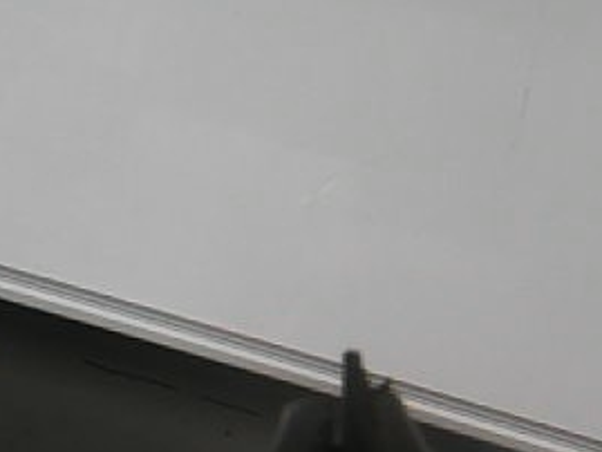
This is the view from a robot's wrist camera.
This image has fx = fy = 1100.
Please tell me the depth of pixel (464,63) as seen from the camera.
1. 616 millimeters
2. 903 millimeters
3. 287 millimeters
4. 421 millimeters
4.

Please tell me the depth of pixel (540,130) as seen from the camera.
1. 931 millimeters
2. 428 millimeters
2.

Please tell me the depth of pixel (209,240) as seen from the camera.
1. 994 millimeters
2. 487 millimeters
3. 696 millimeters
2.

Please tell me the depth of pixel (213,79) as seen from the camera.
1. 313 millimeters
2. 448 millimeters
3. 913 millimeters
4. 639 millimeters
2.

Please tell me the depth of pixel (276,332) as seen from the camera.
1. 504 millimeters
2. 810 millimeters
1.

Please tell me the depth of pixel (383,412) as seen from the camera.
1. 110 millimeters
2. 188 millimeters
1.

